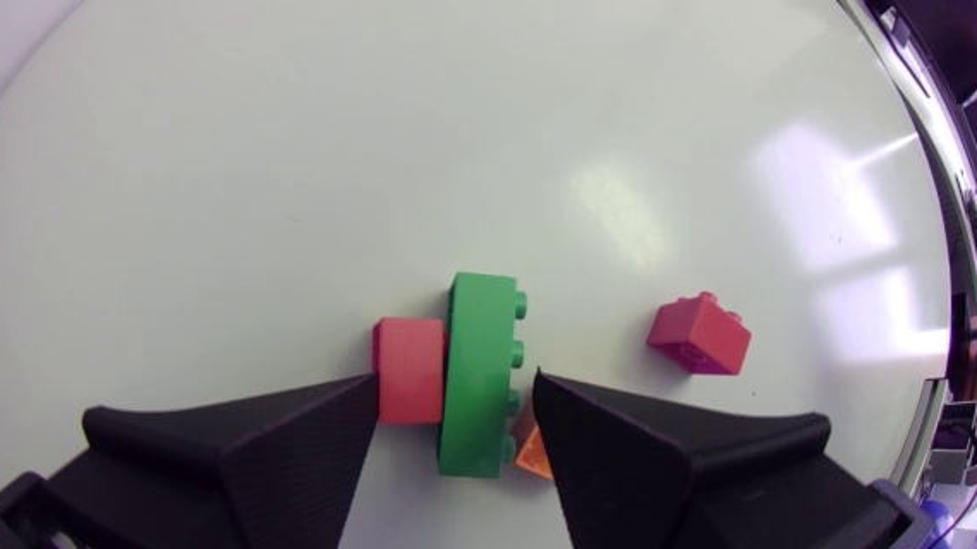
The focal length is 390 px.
depth at the small red brick at (407, 368) (cm) ... 12
object width the small red brick at (407, 368) (cm) ... 2
the long green brick at (476, 395) camera depth (cm) ... 13
